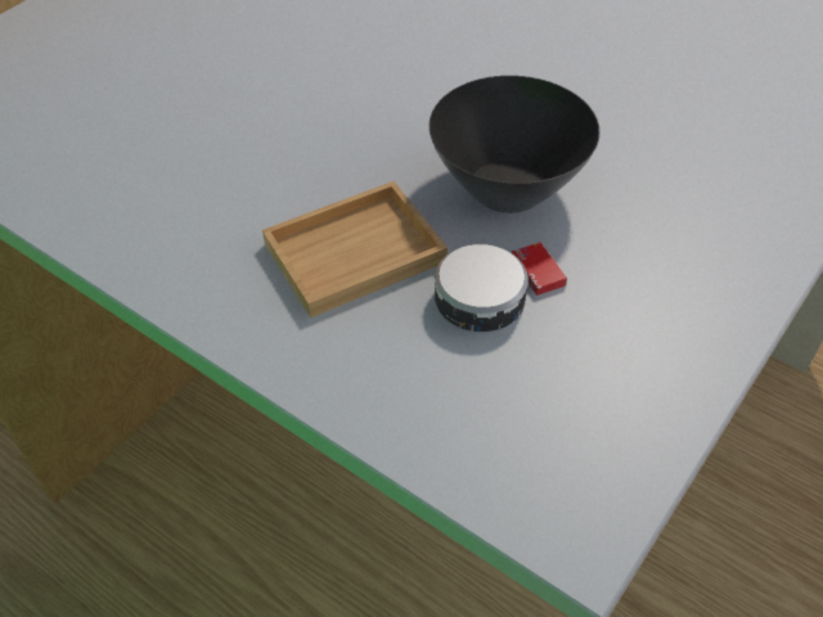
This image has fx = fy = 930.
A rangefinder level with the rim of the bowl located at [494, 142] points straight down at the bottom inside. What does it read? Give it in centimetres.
8
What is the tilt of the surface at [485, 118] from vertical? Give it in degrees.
30
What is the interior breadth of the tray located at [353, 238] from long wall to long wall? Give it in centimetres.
10
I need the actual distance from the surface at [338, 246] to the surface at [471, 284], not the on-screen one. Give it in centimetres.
15
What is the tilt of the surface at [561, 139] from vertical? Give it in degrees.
31
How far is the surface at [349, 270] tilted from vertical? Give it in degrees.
90
